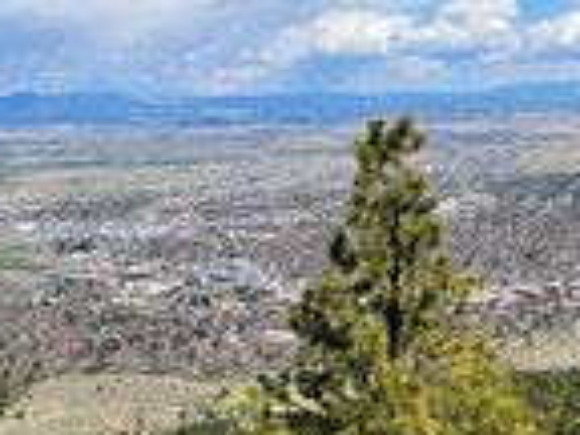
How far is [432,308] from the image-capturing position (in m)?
41.8

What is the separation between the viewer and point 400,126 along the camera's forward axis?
4125cm

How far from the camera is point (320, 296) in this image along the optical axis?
41125 millimetres

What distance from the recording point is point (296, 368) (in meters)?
42.2

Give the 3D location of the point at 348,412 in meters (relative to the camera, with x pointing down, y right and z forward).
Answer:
(4.85, 1.41, 40.37)

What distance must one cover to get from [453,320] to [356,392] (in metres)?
3.36

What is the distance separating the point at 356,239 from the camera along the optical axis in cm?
4233

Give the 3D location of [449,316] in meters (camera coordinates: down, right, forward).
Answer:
(2.57, 4.05, 42.33)

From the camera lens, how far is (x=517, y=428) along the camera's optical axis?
40822 millimetres

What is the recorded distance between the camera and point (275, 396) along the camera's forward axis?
137ft

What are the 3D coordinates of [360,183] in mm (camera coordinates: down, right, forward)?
(-840, 1736, 41555)

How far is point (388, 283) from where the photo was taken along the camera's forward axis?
41728 mm

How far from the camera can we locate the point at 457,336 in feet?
137
